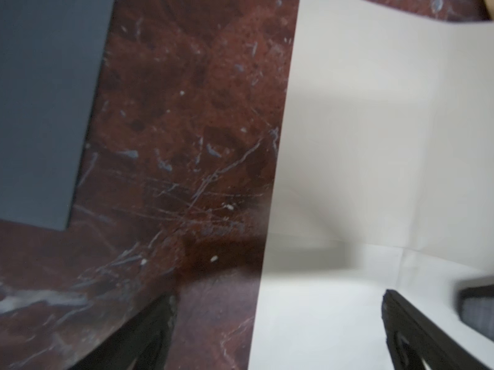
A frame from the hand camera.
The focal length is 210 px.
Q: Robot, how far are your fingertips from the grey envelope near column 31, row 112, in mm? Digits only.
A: 118
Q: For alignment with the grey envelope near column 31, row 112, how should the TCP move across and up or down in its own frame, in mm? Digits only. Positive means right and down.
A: -89, -76
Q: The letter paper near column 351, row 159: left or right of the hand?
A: right
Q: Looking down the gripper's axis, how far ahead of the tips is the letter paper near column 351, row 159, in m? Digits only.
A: 0.037
